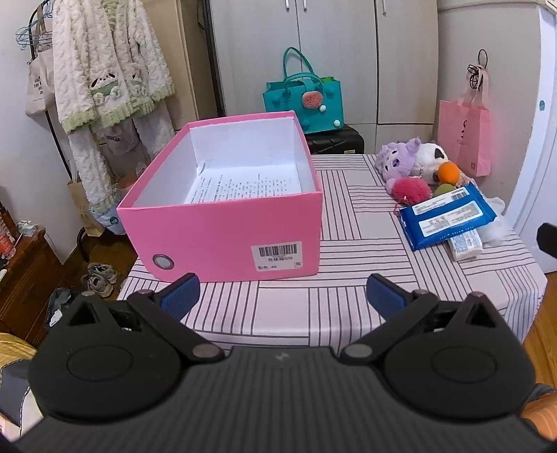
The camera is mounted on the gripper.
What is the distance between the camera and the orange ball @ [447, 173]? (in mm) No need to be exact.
354 millimetres
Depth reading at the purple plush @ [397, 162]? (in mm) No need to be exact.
407 millimetres
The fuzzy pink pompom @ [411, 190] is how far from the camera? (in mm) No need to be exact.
361 millimetres
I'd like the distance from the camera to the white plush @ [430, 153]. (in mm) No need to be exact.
388 millimetres
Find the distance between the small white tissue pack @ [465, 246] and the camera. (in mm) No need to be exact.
262 millimetres
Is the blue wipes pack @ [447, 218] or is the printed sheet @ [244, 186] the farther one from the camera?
the printed sheet
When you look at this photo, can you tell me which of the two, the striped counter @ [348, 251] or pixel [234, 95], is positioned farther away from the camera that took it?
pixel [234, 95]
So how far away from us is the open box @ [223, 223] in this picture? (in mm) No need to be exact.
232 millimetres
